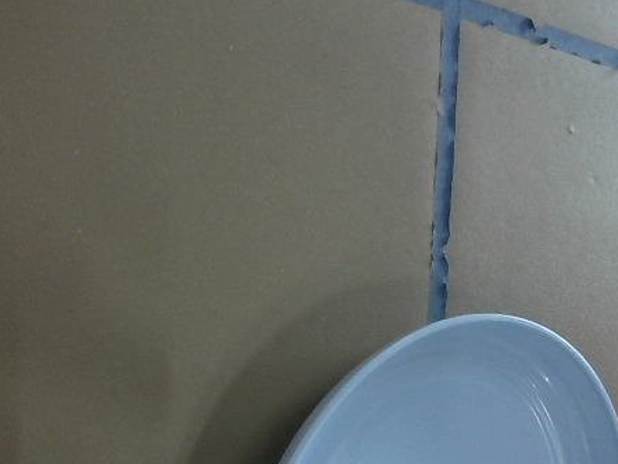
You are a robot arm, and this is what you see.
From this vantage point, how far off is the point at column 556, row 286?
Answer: ~30.4 cm
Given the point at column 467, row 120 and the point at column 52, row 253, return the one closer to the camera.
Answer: The point at column 52, row 253
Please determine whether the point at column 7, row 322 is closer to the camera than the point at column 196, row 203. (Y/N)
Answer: Y
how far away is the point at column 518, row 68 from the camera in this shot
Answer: ~29.3 cm
